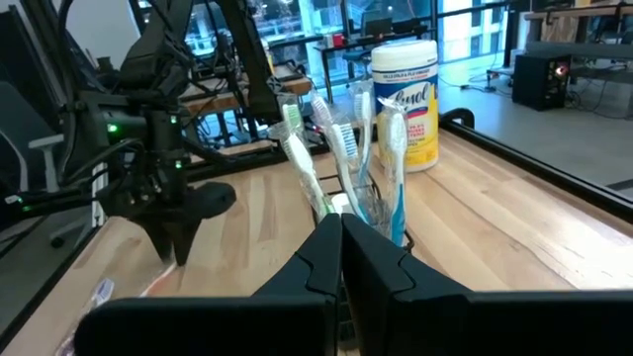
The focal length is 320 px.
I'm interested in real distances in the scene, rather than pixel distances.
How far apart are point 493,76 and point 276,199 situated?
13.824ft

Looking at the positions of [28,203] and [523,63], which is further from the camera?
[523,63]

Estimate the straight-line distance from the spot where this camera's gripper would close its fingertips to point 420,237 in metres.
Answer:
0.332

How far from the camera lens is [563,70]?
2.783 m

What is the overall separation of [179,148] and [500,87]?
413.0 centimetres

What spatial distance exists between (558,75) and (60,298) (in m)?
3.576

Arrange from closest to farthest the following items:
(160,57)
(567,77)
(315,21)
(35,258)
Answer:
(160,57), (35,258), (567,77), (315,21)

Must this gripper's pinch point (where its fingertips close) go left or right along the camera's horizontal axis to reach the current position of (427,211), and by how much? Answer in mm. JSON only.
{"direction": "right", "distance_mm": 151}

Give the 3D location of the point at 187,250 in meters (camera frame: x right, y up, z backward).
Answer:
(-0.169, -0.101, -0.429)

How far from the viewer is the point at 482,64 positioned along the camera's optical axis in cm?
451.6

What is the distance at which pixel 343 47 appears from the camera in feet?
13.084

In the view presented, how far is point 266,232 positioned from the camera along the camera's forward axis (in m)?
0.478

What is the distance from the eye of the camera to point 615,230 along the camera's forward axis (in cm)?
36.3

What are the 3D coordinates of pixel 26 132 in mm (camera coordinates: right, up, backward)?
(-1646, 244, -1828)

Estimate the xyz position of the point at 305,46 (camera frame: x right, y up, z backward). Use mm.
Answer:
(-116, 1613, -4070)

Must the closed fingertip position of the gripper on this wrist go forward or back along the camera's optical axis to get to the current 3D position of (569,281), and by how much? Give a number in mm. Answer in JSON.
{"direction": "forward", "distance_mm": 207}

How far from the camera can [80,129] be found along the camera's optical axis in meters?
0.323

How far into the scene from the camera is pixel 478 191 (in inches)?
18.97

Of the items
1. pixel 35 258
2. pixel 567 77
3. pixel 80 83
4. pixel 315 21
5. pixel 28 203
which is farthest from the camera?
pixel 315 21

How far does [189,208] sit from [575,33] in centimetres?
391.3

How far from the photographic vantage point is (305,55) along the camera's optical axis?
4.116m

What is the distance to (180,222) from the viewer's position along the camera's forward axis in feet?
1.311

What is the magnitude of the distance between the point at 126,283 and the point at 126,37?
11.298 feet

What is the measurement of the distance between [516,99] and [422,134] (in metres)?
3.266

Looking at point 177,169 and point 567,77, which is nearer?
point 177,169

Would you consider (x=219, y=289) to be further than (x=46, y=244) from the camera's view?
No

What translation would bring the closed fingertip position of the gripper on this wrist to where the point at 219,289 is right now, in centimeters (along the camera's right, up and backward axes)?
(-12.5, -11.8, -27.7)
